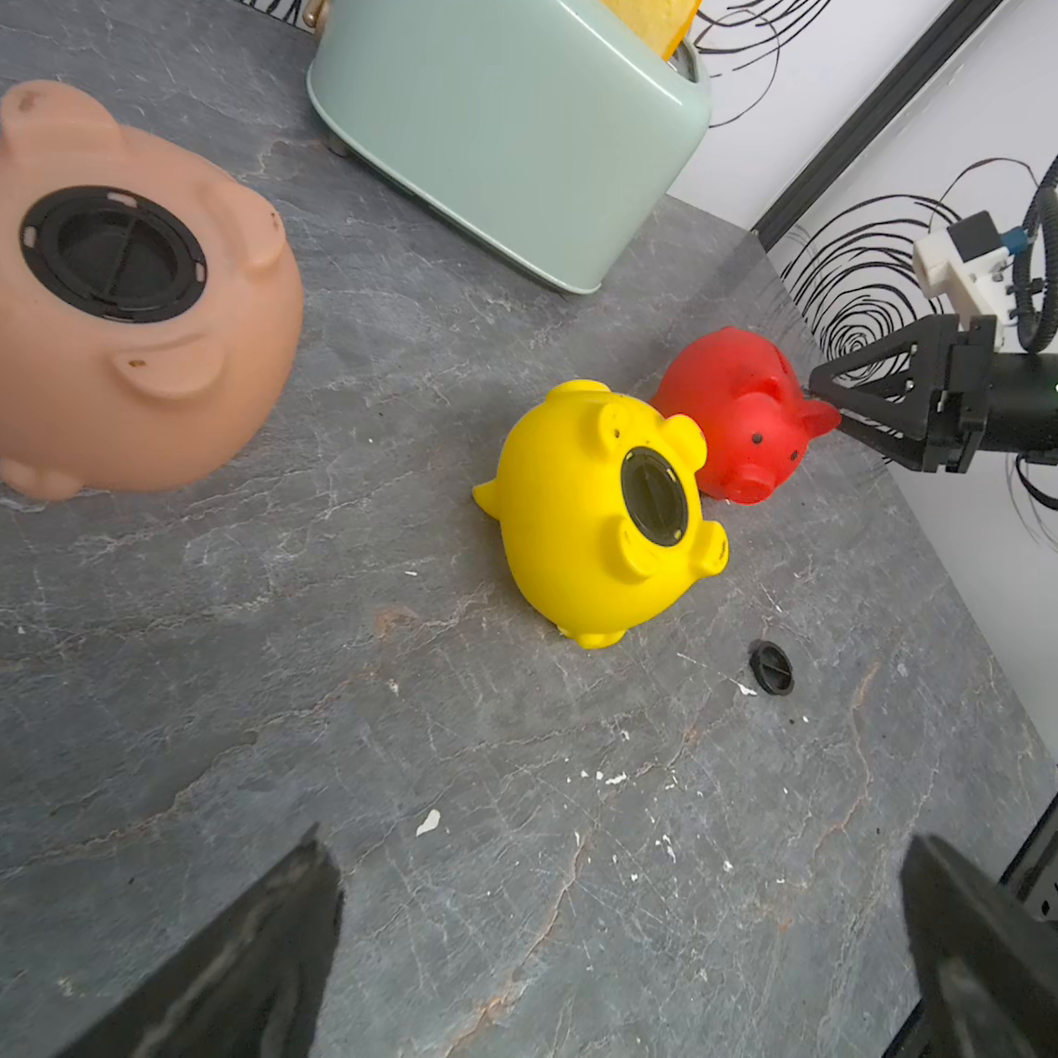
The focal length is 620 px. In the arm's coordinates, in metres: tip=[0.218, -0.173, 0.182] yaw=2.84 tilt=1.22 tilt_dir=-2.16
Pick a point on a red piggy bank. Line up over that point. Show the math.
Red piggy bank: at (730, 384)
Going straight down, the gripper lands at: (297, 947)
Gap right in the image: about 0.163 m
Gap up in the image: about 0.291 m
Image right, in the arm's axes = (cos(yaw), sin(yaw)) = (cos(2.84), sin(2.84)) = (-0.955, 0.297)
Image up, in the arm's axes = (-sin(yaw), cos(yaw)) = (-0.297, -0.955)
Move = gap right * image right + gap up * image up = 0.163 * (-0.955, 0.297) + 0.291 * (-0.297, -0.955) = (-0.242, -0.229) m
New position = tip + move = (0.218, -0.173) + (-0.242, -0.229) = (-0.024, -0.402) m
Length of the move = sqrt((-0.242)^2 + (-0.229)^2) = 0.333 m
Lined up already (within 0.02 m)? 0.333 >= 0.02, so no
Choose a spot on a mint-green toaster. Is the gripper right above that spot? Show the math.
Mint-green toaster: at (484, 79)
Going straight down, the gripper lands at: (297, 947)
Gap right in the image: about -0.037 m (as if seen from straight overhead; perspective puts the point's pixel right of the landing spot)
Gap up in the image: about 0.391 m
Image right, in the arm's axes = (cos(yaw), sin(yaw)) = (cos(2.84), sin(2.84)) = (-0.955, 0.297)
Image up, in the arm's axes = (-sin(yaw), cos(yaw)) = (-0.297, -0.955)
Move = gap right * image right + gap up * image up = -0.037 * (-0.955, 0.297) + 0.391 * (-0.297, -0.955) = (-0.081, -0.384) m
New position = tip + move = (0.218, -0.173) + (-0.081, -0.384) = (0.137, -0.557) m
Length of the move = sqrt((-0.081)^2 + (-0.384)^2) = 0.392 m
Lined up (within 0.02 m)? 0.392 >= 0.02, so no
